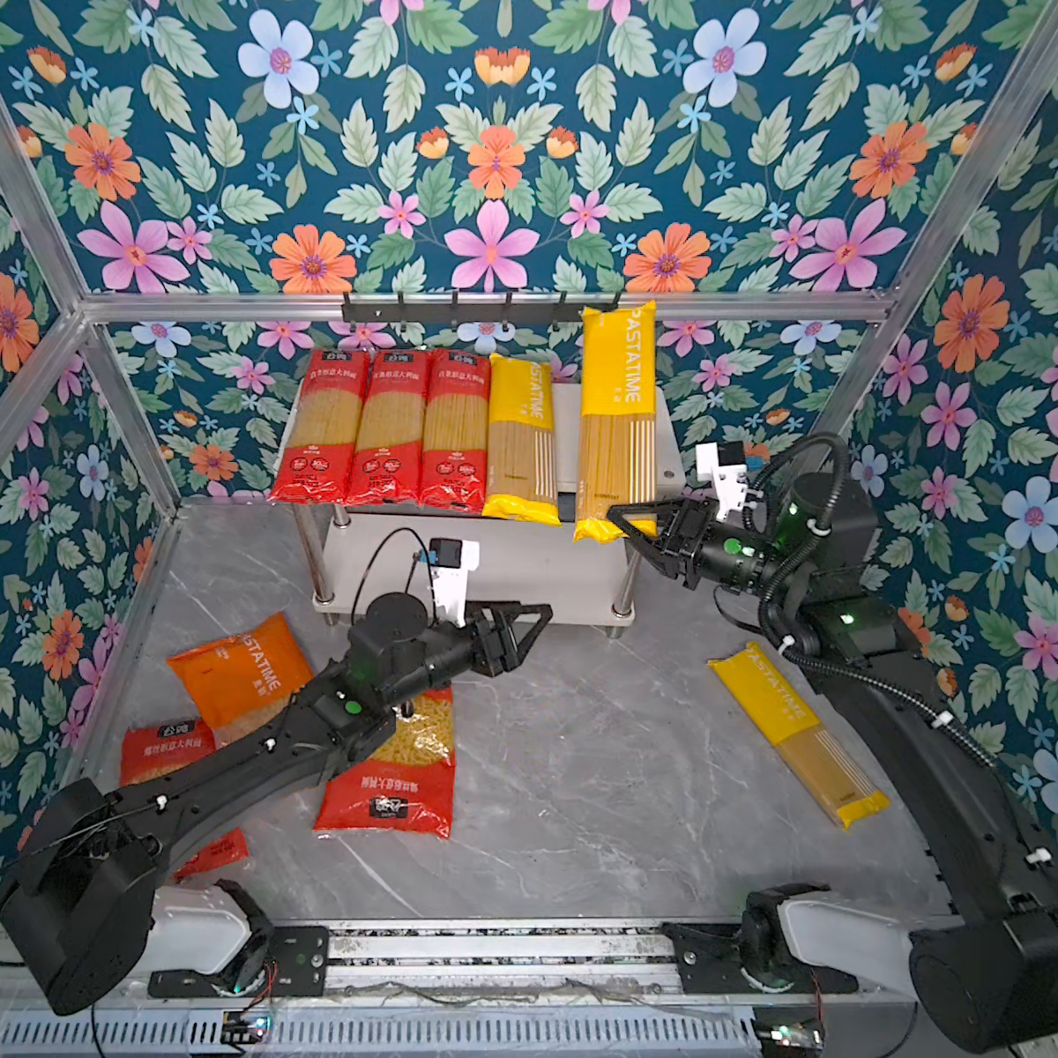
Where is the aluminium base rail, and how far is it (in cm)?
(425, 958), 76.8 cm
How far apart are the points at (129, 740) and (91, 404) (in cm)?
52.6
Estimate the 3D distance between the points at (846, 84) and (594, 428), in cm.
50.7
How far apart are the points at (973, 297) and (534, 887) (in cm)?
93.9
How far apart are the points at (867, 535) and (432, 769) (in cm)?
60.3
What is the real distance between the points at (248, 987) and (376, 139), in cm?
100.7
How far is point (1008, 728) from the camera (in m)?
0.80
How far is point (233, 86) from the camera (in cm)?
74.2
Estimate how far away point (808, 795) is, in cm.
87.6
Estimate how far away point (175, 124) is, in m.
0.78
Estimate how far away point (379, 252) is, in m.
0.90
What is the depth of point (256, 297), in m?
0.95
